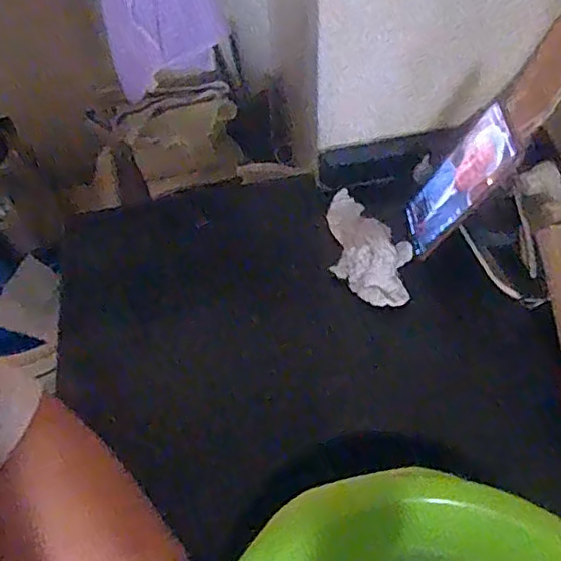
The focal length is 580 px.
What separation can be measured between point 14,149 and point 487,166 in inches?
25.65

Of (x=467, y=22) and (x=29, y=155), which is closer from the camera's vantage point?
(x=467, y=22)

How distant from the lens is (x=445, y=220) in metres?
0.566

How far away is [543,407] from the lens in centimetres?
50.5

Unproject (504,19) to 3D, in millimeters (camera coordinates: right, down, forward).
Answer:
(220, -257, 574)

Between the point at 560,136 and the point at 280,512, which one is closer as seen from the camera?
the point at 280,512

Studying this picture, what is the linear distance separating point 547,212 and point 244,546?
41.3cm

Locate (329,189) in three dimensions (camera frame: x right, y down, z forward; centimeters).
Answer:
(5.7, -10.7, 68.3)

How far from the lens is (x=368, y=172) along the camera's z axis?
0.679 metres

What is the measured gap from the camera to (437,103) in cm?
63.1

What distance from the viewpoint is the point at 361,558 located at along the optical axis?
48.3 cm

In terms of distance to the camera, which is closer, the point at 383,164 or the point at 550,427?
the point at 550,427

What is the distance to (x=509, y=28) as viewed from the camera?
577 mm

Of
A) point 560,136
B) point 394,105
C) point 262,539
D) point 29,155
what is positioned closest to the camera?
point 262,539

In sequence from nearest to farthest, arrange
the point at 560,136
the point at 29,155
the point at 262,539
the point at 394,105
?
the point at 262,539 → the point at 560,136 → the point at 394,105 → the point at 29,155

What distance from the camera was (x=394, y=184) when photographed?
0.694 metres

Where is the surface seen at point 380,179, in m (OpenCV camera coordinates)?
(0.118, -0.119, 0.687)

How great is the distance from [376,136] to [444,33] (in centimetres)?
12.2

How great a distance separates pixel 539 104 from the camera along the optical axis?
57.6 cm

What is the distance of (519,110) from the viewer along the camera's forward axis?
596 mm

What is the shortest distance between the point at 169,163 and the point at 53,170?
17.4cm

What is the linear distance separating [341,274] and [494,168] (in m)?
0.174

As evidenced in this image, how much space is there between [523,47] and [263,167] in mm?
340
